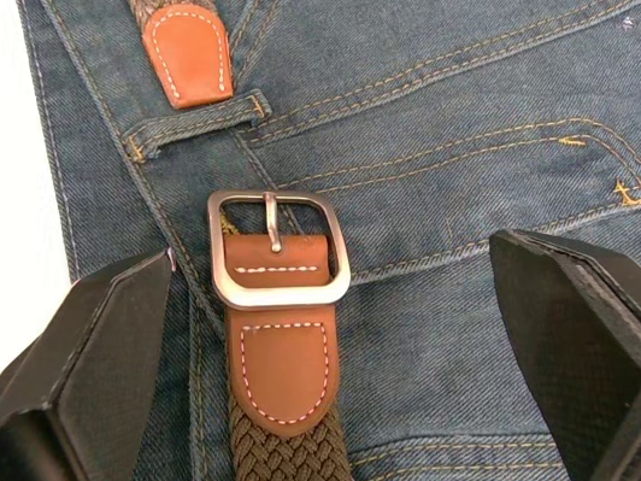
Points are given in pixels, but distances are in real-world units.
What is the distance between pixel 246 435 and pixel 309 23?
0.141 meters

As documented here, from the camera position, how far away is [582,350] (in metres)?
0.070

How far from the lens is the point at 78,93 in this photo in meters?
0.138

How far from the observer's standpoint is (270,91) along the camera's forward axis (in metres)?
0.160

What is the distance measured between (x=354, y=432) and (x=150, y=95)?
0.375 ft

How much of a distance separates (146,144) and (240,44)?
5.6 centimetres

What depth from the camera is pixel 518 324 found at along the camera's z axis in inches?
3.56

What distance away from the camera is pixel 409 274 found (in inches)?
5.56

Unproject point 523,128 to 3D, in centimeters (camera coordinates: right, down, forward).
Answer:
(7.0, -3.9, 16.3)

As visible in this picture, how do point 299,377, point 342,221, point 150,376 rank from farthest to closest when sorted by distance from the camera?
1. point 342,221
2. point 299,377
3. point 150,376

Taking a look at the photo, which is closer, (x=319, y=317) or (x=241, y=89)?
(x=319, y=317)

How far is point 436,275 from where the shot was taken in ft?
0.465

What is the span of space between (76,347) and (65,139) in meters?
0.092

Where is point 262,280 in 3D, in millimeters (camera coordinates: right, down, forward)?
(-15, 10, 123)

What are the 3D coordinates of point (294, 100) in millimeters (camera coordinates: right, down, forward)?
(-9, -48, 160)

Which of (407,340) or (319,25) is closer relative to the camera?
(407,340)

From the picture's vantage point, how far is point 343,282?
0.125 metres

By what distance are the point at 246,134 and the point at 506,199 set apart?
8.6 centimetres

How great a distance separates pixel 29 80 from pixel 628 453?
0.550 feet

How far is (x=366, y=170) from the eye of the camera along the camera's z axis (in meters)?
0.152

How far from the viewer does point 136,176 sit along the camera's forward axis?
0.431ft

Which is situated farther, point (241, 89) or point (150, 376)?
point (241, 89)

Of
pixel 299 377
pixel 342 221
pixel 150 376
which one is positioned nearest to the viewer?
pixel 150 376
